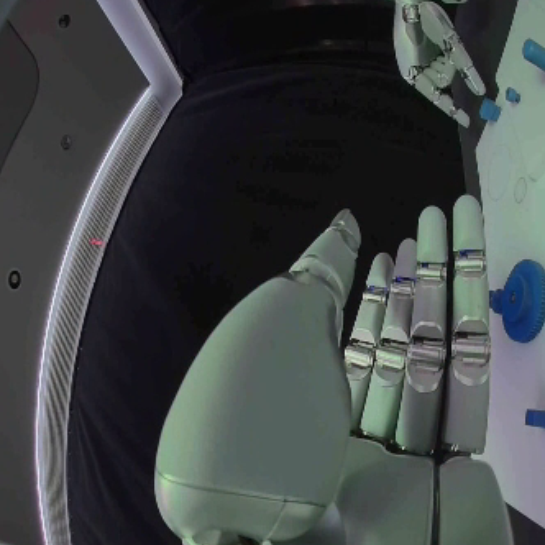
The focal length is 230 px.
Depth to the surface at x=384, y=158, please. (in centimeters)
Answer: Approximately 63.9 centimeters.
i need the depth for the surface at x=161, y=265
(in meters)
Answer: Approximately 0.871 meters.
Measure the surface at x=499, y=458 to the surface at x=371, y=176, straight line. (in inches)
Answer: Approximately 26.3 inches.
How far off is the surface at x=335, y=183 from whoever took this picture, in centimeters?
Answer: Approximately 67.4 centimeters.
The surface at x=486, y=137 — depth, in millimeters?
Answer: Approximately 205 millimeters.
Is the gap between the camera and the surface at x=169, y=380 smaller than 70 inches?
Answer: Yes.
